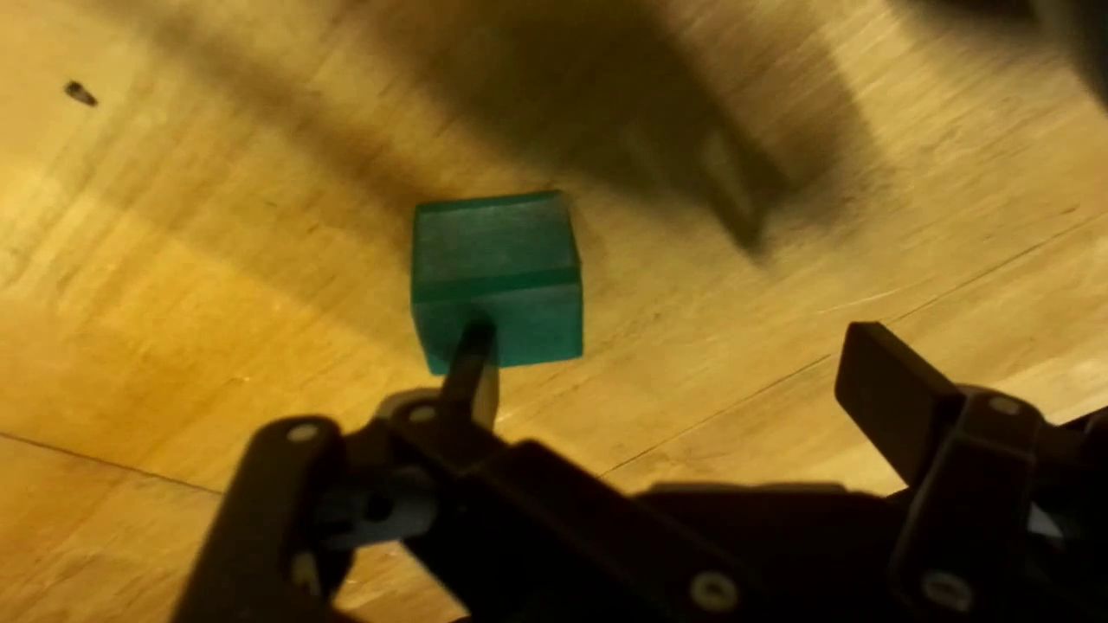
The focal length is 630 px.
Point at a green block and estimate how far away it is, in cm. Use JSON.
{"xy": [494, 247], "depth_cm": 15.2}
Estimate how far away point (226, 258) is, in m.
0.169
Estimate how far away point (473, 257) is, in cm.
15.1
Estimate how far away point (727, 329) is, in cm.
21.4
